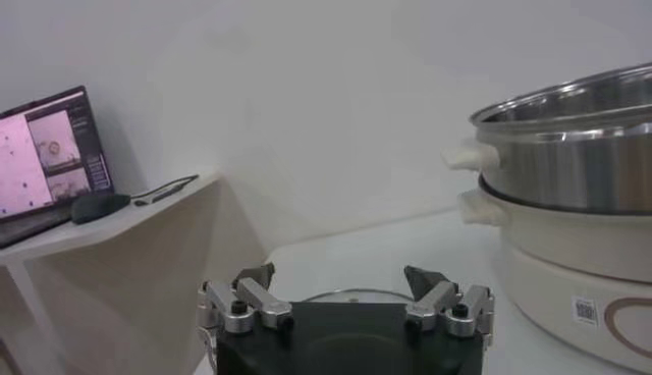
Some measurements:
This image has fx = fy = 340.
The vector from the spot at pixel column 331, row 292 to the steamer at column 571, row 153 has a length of 387 millimetres.
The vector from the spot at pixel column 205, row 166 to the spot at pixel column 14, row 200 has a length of 476 millimetres.
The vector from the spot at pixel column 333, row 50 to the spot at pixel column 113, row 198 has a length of 492 millimetres.
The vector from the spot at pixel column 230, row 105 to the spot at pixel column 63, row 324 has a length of 865 millimetres.
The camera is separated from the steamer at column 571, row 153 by 244 millimetres.
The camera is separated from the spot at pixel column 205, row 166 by 775 millimetres.
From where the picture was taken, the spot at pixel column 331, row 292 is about 533 millimetres away.
